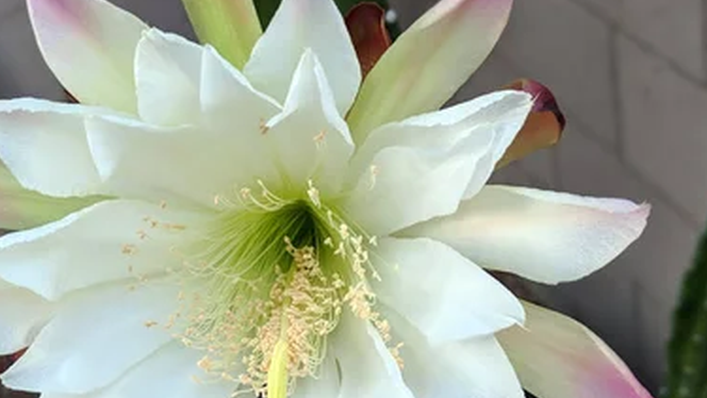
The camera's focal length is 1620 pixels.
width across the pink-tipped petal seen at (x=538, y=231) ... 0.019 m
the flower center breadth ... 0.046 m
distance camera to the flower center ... 0.377 m
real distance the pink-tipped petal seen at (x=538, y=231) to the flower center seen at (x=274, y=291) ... 0.078 m
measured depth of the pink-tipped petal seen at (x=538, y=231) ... 0.325 m
